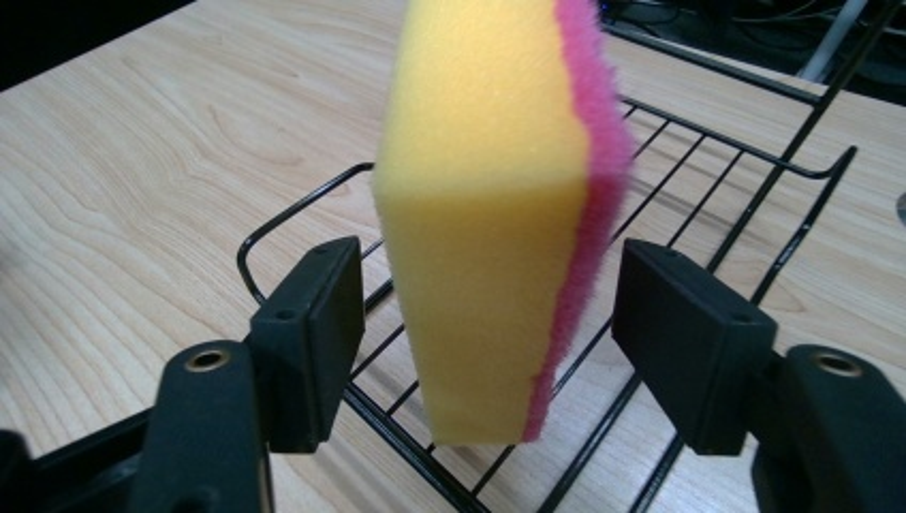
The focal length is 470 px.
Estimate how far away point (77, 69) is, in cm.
35.8
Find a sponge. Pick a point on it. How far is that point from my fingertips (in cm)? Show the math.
Where the fingertips would meet: at (488, 283), depth ≈ 11.2 cm
Sponge: at (501, 167), depth ≈ 5.2 cm
Forward = object depth − fingertip depth = 5.2 − 11.2 = -6.0 cm
Right of the fingertips ≈ -0.3 cm
Down from the fingertips ≈ -1.6 cm
Distance = √(forward² + right² + down²) = √((-6.0)² + (-0.3)² + (-1.6)²) = 6.2 cm
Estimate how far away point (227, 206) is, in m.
0.256
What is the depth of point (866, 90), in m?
1.347
